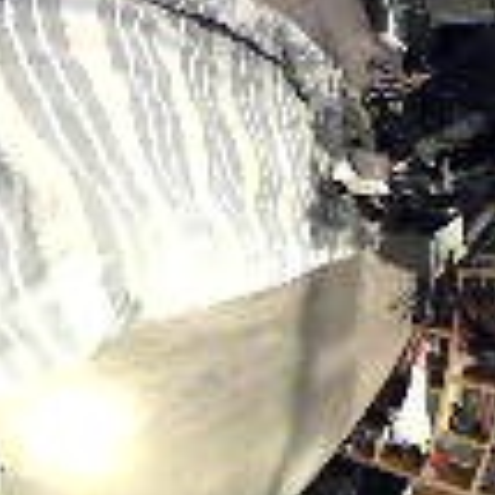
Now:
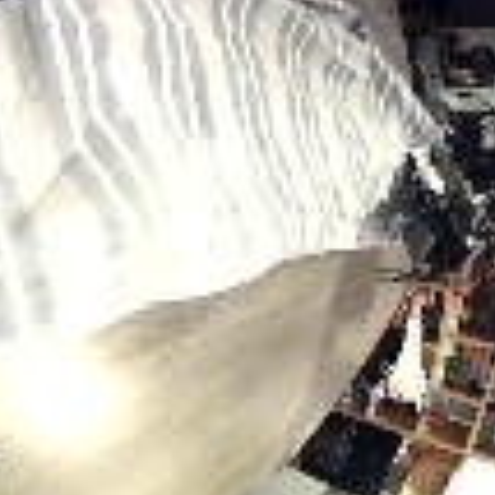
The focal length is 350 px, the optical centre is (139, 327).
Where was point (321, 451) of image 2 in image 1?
[327, 491]
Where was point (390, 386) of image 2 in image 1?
[395, 432]
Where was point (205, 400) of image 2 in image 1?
[209, 432]
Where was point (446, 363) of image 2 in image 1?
[451, 408]
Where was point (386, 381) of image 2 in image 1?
[391, 427]
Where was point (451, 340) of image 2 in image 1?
[455, 385]
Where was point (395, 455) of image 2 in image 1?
out of view
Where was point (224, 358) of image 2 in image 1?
[232, 403]
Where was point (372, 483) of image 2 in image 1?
out of view
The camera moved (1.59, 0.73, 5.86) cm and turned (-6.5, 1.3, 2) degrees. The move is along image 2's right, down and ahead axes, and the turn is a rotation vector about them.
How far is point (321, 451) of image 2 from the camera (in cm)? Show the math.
Same point in image 1: (327, 491)
Lens distortion: too large to triangulate
Depth by eye ≈ 207.0 cm
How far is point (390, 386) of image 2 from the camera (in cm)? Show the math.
Same point in image 1: (395, 432)
Lens distortion: too large to triangulate
Depth by eye ≈ 138.6 cm
